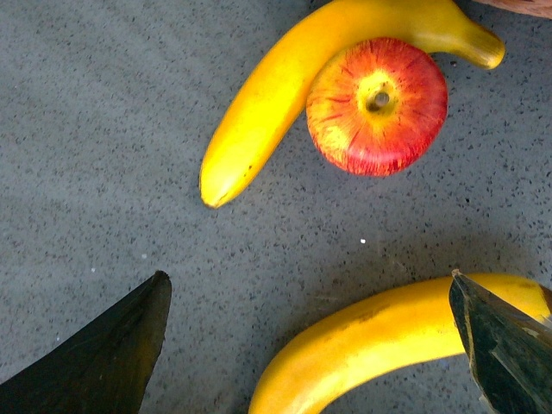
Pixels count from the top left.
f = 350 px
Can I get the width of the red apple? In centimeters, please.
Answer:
6.5
